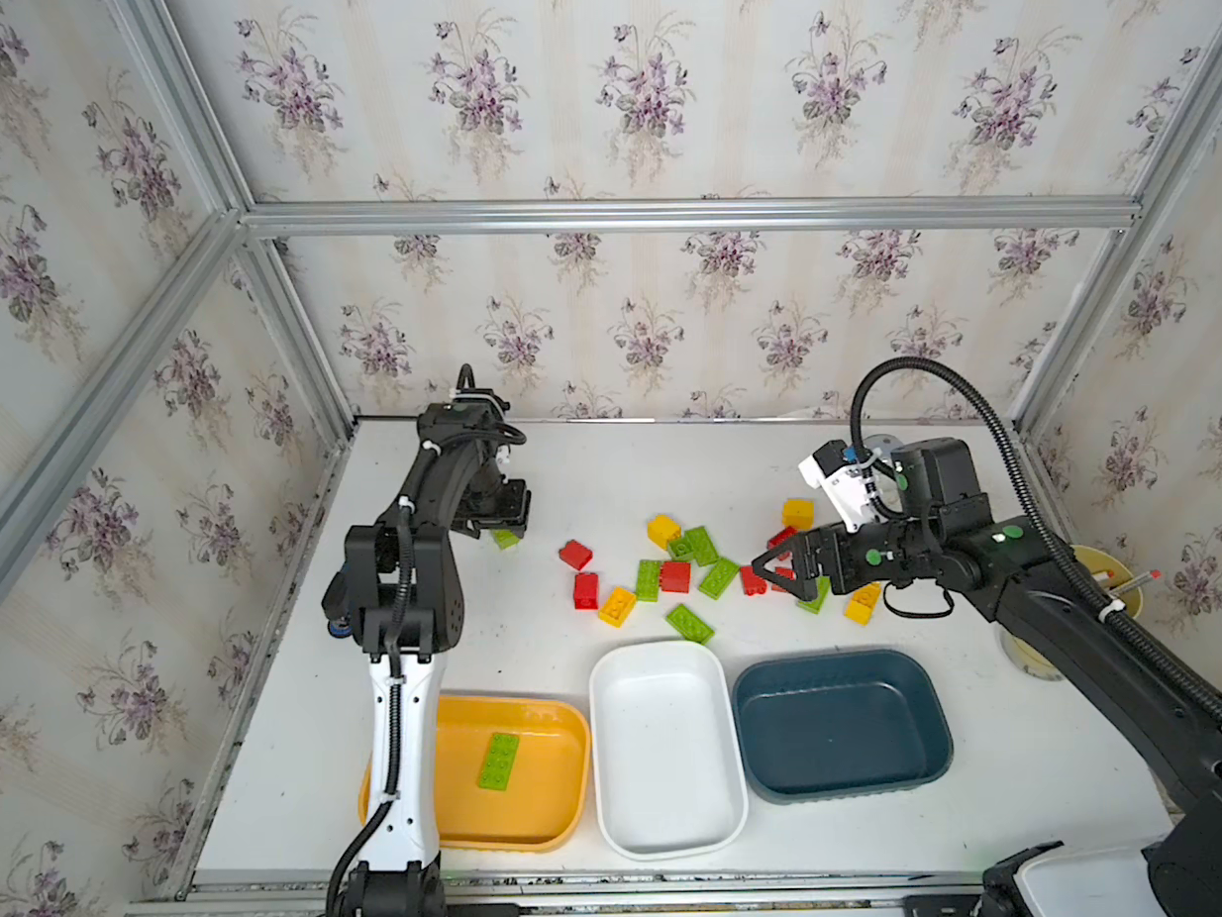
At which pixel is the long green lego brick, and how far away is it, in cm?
(501, 749), 86.7 cm
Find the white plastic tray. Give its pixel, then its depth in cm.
(669, 774), 85.6 cm
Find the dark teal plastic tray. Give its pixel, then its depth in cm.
(828, 724), 91.6 cm
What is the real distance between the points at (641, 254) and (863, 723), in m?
0.73
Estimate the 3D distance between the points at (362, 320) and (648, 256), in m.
0.47
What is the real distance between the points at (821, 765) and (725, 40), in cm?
89.4
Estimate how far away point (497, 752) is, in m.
0.86
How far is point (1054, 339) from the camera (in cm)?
117.1
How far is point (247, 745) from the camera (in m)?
0.88
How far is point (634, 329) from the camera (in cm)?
116.8
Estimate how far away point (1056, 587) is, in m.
0.54
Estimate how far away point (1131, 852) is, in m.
0.52
